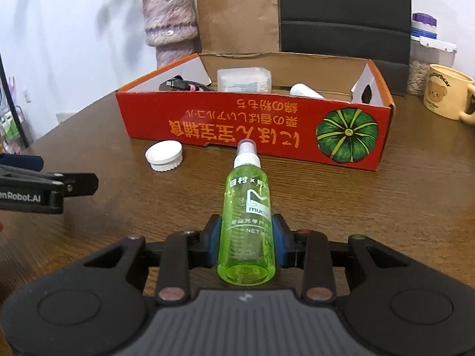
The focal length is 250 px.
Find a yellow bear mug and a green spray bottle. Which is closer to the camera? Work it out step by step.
Yellow bear mug: pixel (449, 91), depth ≈ 31.2 cm
Green spray bottle: pixel (246, 242), depth ≈ 11.7 cm
Compare the depths: 11.7 < 31.2
Answer: green spray bottle
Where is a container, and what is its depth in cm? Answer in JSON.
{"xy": [427, 50], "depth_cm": 35.9}
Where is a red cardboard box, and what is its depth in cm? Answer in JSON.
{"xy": [344, 129], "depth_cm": 22.2}
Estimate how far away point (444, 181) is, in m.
0.21
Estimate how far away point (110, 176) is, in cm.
26.3
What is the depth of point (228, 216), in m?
0.14
